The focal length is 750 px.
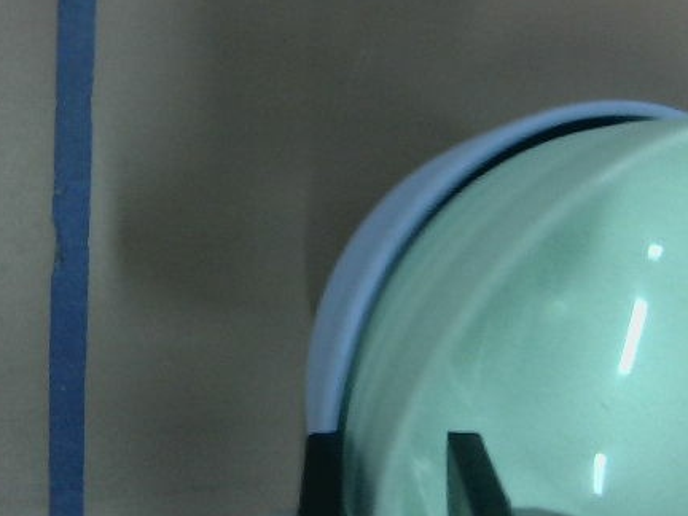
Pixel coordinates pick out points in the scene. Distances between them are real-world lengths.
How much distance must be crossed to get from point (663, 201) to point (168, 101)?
14.4cm

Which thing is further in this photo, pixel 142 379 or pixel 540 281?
pixel 142 379

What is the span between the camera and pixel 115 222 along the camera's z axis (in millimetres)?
227

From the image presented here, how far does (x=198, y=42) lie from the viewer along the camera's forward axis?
219mm

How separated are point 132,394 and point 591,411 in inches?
5.63

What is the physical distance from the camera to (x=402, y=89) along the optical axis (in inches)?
9.37

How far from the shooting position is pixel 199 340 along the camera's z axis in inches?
9.59

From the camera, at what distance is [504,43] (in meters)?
0.242

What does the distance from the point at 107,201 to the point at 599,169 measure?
0.142m

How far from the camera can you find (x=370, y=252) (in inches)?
7.16

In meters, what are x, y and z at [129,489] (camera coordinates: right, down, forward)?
(-0.071, 0.076, 0.251)

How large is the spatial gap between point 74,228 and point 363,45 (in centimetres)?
10.5

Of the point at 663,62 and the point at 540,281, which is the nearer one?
the point at 540,281

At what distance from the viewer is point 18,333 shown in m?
0.229

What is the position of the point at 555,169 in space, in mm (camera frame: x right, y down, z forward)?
(47, -20, 165)

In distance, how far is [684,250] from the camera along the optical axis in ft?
0.682

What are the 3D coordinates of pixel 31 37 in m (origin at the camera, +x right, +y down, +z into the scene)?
(-0.088, -0.062, 0.207)

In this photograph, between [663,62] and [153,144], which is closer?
[153,144]

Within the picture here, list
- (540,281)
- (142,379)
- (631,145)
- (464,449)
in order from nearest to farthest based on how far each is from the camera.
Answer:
(464,449), (631,145), (540,281), (142,379)

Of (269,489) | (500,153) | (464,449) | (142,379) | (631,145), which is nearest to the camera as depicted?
(464,449)

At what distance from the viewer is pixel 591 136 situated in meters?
0.175

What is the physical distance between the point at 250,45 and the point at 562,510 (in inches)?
6.57
